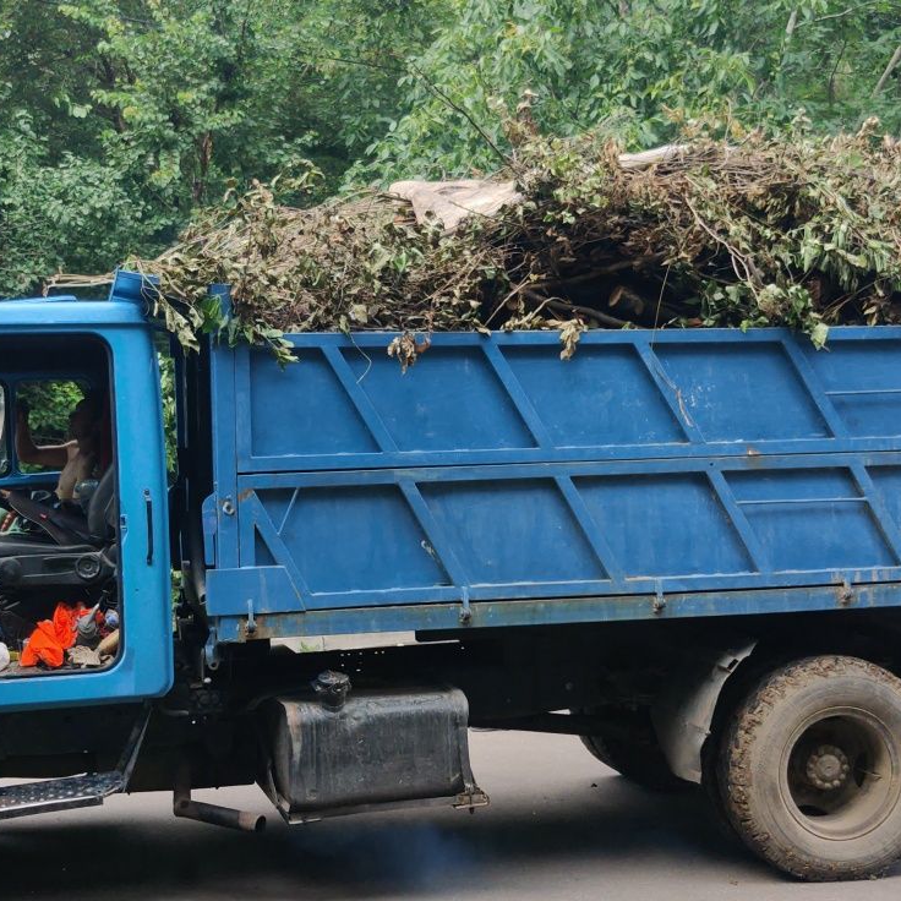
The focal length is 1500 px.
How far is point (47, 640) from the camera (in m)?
5.68
